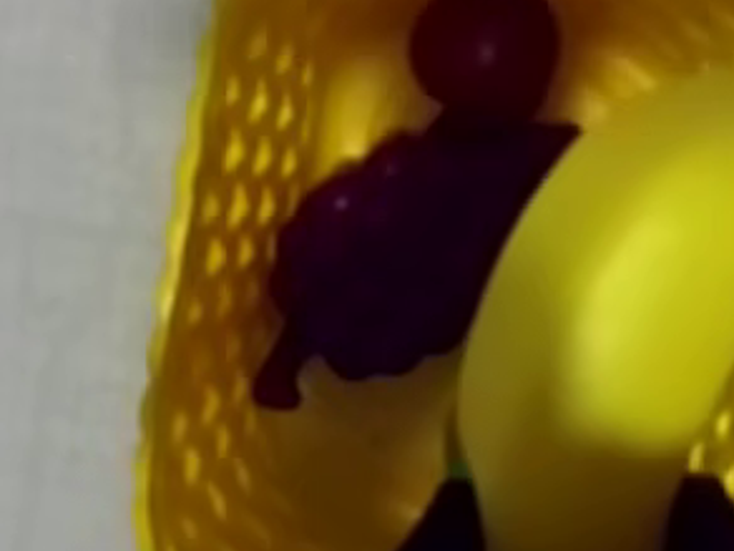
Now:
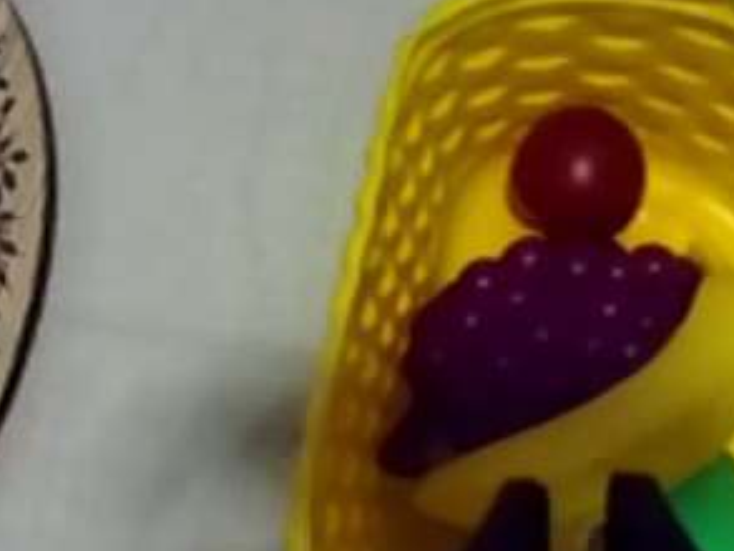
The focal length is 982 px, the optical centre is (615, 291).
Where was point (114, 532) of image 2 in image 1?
[15, 426]
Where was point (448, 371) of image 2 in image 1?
[316, 285]
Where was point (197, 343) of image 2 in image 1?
[75, 233]
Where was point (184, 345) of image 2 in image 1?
[63, 237]
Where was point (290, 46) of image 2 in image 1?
out of view
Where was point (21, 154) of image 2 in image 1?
out of view
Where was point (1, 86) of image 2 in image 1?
out of view
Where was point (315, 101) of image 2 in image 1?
out of view
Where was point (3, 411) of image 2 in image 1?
out of view
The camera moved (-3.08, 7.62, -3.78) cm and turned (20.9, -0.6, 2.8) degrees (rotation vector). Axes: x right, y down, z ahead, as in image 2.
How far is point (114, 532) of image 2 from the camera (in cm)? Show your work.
In image 1: (15, 426)
Lens distortion: too large to triangulate
Estimated depth ≈ 29.4 cm
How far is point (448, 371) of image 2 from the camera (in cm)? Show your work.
In image 1: (316, 285)
Lens distortion: too large to triangulate
Estimated depth ≈ 29.5 cm
